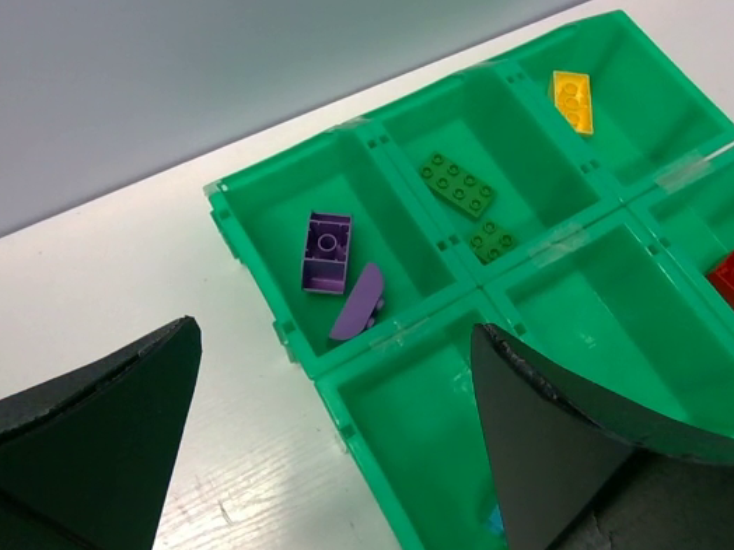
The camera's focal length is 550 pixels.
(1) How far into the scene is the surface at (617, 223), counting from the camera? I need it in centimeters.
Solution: 36.9 centimeters, roughly.
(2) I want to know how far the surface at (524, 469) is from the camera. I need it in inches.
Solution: Looks like 4.2 inches.
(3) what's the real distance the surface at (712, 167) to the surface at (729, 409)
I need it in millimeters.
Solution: Best guess: 168 millimeters.
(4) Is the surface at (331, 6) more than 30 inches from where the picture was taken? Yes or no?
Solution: No
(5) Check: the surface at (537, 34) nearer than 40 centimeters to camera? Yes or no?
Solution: No
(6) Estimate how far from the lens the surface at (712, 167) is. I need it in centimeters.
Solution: Maybe 39.1 centimeters.
